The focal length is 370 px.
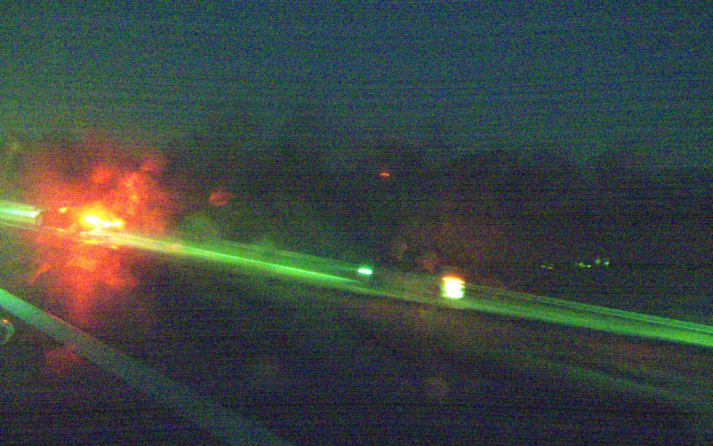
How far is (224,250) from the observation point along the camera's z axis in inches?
1043

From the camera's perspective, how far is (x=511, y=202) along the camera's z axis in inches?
1057

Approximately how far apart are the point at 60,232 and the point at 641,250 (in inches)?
1173

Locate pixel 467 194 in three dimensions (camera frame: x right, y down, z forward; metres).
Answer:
(7.67, -2.55, 25.65)

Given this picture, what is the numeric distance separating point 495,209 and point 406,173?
23.7ft

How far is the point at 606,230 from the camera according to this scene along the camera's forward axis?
23078 mm

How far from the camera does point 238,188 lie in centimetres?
3639

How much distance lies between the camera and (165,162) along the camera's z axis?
45.7 meters

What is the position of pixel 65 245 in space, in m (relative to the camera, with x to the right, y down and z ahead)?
(-9.20, 0.38, 11.50)

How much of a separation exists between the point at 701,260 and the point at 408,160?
19579 millimetres

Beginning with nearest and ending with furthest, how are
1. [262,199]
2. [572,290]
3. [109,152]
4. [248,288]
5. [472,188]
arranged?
[248,288] < [572,290] < [472,188] < [262,199] < [109,152]

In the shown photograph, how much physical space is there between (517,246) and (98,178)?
47.2m

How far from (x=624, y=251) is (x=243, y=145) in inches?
1233

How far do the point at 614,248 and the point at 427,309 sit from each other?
812 inches

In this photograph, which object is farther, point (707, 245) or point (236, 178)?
point (236, 178)

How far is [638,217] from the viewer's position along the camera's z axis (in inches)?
884

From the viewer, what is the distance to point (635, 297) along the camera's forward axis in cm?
2323

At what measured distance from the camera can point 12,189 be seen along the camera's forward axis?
167 ft

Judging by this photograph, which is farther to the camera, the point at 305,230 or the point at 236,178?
the point at 236,178

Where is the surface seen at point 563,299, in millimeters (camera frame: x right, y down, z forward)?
(10323, 3176, 18373)

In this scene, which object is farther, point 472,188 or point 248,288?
point 472,188

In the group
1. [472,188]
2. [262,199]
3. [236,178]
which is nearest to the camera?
[472,188]

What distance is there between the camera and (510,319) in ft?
24.5
